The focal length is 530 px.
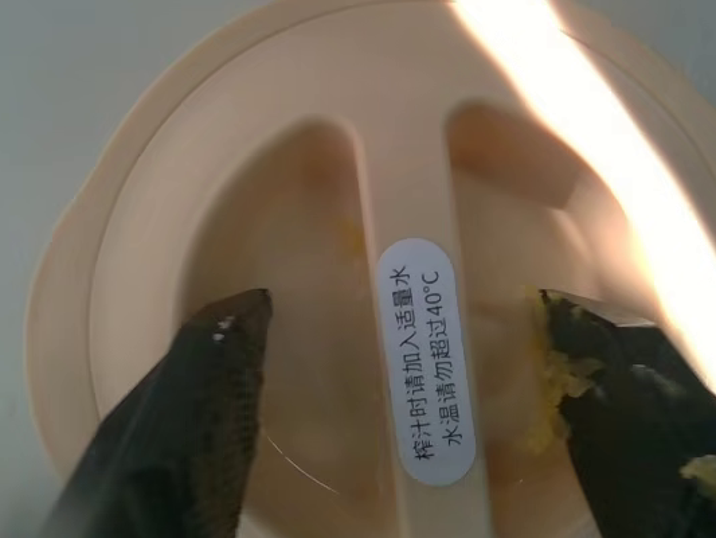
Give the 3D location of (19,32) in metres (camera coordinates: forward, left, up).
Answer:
(0.116, 0.076, 0.053)

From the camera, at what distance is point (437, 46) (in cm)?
10.1

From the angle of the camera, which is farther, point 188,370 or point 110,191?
point 110,191

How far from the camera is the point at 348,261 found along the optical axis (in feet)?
0.366

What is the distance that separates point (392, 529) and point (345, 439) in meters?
0.020

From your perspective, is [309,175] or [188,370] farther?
[309,175]

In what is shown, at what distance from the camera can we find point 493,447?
0.104 m

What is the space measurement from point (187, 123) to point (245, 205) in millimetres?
19

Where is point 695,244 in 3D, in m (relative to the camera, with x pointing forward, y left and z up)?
(0.101, -0.064, 0.005)

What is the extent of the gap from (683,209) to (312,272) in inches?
2.90

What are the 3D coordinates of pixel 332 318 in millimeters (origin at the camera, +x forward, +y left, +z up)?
(109, 5, -10)

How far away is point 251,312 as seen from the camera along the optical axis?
9.4 cm

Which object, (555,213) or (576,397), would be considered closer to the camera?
(576,397)

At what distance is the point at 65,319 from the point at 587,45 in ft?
0.371

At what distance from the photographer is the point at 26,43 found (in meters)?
0.115

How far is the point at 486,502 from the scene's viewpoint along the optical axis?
3.49 inches

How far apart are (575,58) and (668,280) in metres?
0.047

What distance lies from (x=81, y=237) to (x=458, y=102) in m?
0.075

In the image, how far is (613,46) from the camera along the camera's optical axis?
4.11 inches

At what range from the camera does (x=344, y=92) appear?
99 millimetres

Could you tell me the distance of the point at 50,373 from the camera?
3.77 inches
